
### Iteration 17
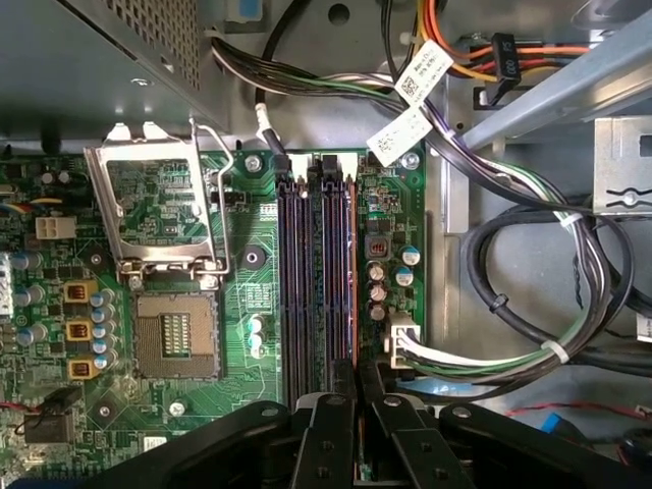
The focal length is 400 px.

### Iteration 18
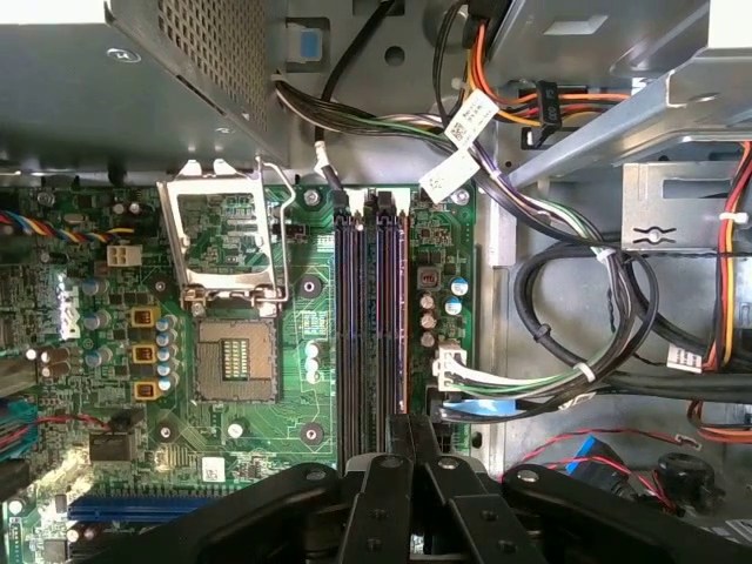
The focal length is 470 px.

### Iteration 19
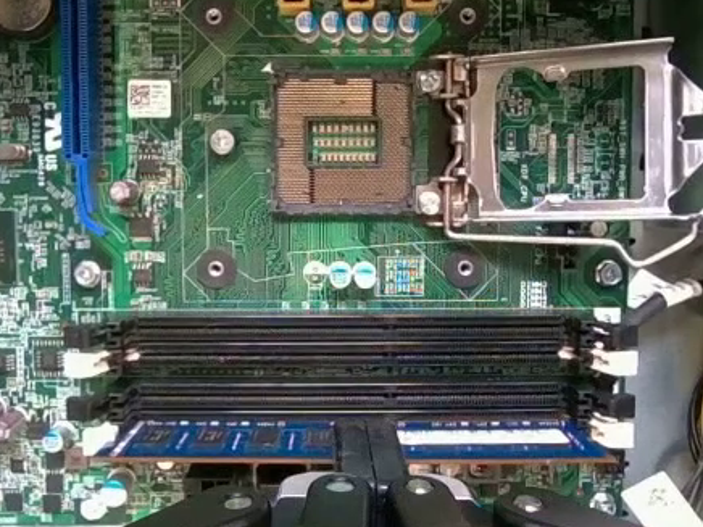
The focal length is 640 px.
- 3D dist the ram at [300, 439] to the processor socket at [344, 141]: 88 millimetres
